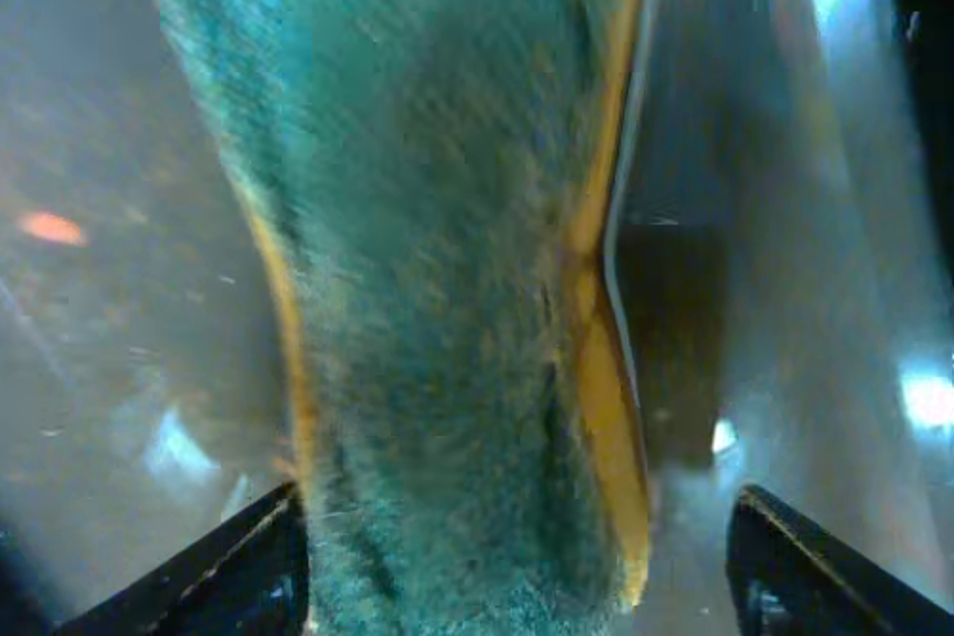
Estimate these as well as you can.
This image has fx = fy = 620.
Question: Needed: the hand-frame displacement taking the fingertips to the sponge. Report lengths in cm. Leave out the unit. Use signs: + is right and down and forward.
Answer: -1.3, -6.4, +0.5

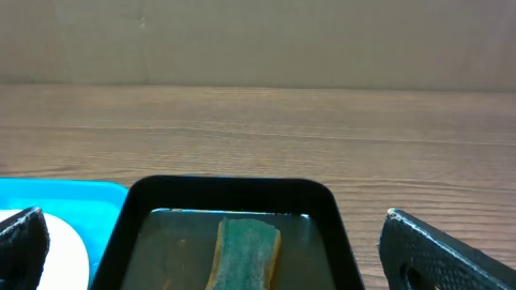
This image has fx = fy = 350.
Question: Needed: the hand-frame displacement taking the fingertips to the sponge. Report lengths in cm. Leave out the unit. Use signs: + is right and down and forward.
Answer: +3.0, +15.2, +14.0

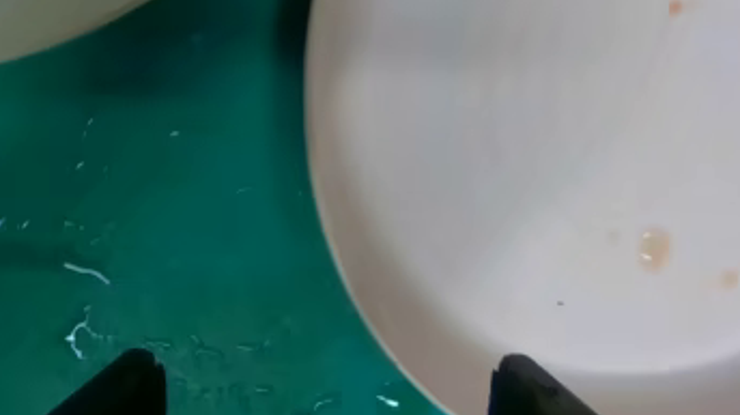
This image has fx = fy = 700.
Question: Needed: the hand-frame displacement taking the fingertips to the plate near (657, 65). Report lengths in cm. Leave out the unit. Positive means right and down and forward.
Answer: +7.6, -1.7, +8.1

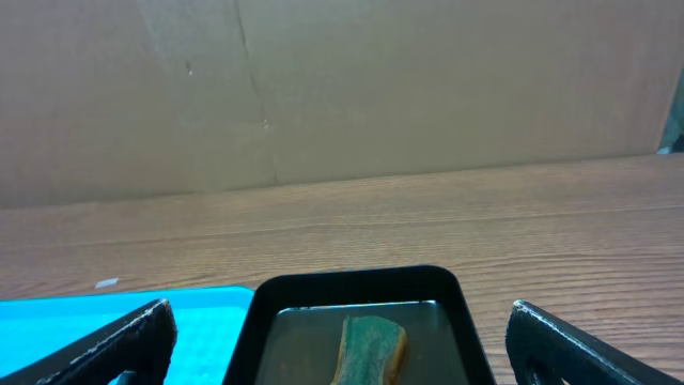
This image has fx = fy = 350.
Question: Needed: the hand-frame displacement taking the fingertips to the sponge. Report lengths in cm. Leave out the unit. Positive means right and down and forward.
Answer: +2.9, +15.7, +13.8

